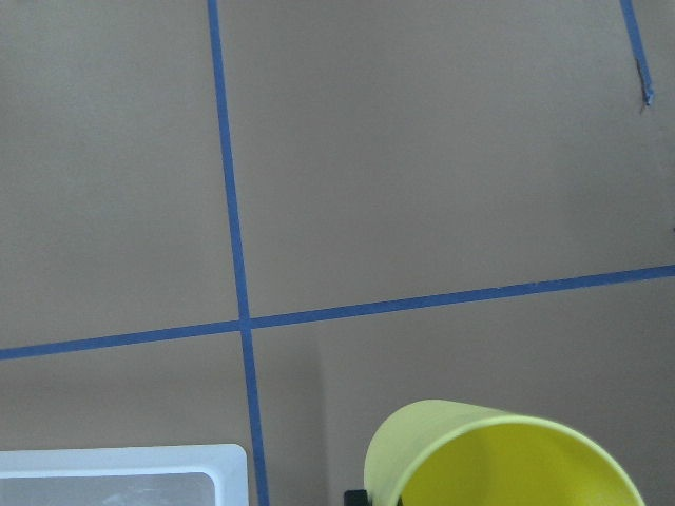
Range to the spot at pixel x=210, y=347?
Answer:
Along the camera's viewing axis, the spot at pixel x=210, y=347 is 0.459 m out.
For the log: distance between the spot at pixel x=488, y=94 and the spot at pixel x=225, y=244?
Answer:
The spot at pixel x=488, y=94 and the spot at pixel x=225, y=244 are 0.289 m apart.
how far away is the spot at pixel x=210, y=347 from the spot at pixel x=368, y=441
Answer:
The spot at pixel x=368, y=441 and the spot at pixel x=210, y=347 are 0.168 m apart.
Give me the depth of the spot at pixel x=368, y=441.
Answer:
In this image, the depth of the spot at pixel x=368, y=441 is roughly 0.436 m.
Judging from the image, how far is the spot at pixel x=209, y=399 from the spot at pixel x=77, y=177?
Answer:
In the real scene, the spot at pixel x=209, y=399 and the spot at pixel x=77, y=177 are separated by 0.258 m, point to point.
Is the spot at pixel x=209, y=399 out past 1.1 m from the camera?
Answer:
no
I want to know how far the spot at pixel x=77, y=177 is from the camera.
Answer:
The z-distance from the camera to the spot at pixel x=77, y=177 is 0.492 m.
